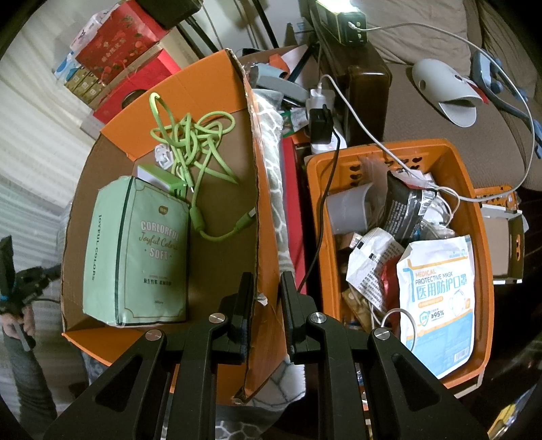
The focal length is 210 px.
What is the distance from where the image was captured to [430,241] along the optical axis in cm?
18.4

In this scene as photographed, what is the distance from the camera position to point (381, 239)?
0.215 m

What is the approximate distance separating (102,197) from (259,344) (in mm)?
185

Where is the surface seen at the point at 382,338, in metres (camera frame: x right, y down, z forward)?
(0.044, 0.042, 0.061)

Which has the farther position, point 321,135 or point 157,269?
point 321,135

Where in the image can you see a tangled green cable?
(192, 145)

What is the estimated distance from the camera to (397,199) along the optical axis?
0.642 feet

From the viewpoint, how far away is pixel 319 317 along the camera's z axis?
0.077m

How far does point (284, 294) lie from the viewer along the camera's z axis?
0.098m

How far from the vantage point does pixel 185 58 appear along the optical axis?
53.7 centimetres

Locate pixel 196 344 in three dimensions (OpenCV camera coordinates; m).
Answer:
(-0.025, 0.042, 0.062)

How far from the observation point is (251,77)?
502 mm

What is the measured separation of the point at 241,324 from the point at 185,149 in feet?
0.720

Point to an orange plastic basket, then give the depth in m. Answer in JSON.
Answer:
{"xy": [314, 189], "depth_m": 0.257}

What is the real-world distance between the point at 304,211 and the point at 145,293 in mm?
256

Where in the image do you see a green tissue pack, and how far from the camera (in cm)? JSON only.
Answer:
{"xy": [135, 250], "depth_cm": 13.7}

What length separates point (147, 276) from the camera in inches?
5.61

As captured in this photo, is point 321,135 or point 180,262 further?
point 321,135

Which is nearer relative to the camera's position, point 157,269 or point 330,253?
point 157,269

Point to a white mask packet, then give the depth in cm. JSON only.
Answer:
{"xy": [437, 294], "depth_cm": 16.1}

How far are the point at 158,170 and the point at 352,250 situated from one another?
257mm
